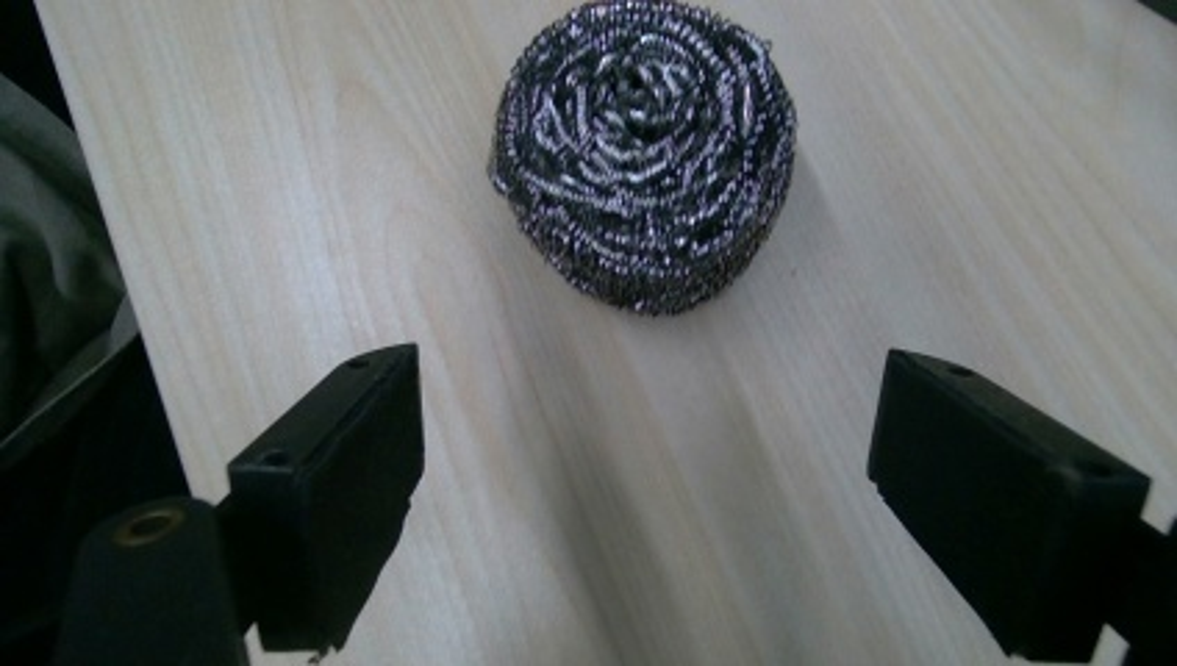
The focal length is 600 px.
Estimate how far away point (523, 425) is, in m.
0.14
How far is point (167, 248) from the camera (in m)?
0.15
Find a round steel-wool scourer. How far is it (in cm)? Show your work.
Position in the image: (645, 145)
Edge pixels: (501, 104), (783, 198)
Size in the image = sqrt((783 - 501)**2 + (198 - 104)**2) = 297 px
Actual size ~ 5.4 cm
Depth = focal length * actual size / size in the image = 600 * 5.4 / 297 = 10.9 cm
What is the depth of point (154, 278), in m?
0.15
